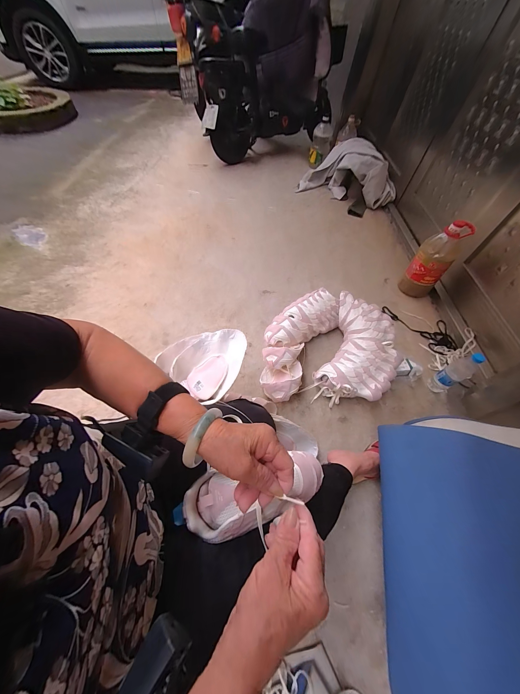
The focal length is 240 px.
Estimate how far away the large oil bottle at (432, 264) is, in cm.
108.7
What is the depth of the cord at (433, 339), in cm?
110.1
